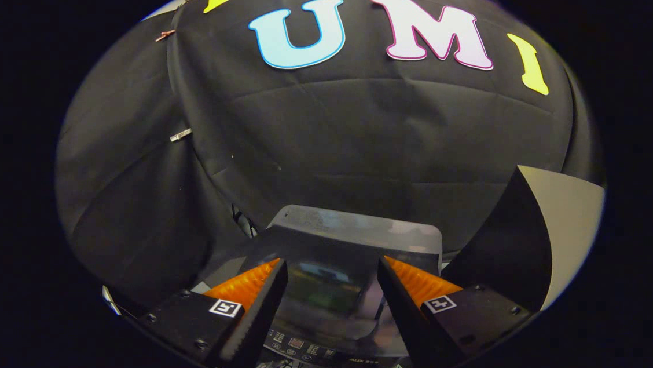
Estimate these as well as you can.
1. How far is the grey top-loading washing machine seen at (356, 225) from pixel (327, 73), in cm?
~49.9 cm
2. How far off is the grey top-loading washing machine seen at (356, 225) from whoever took this picture, in cm?
~35.3 cm
3. checking depth order, the metal clip seen at (180, 135) or pixel (327, 73) nearer the camera?
pixel (327, 73)
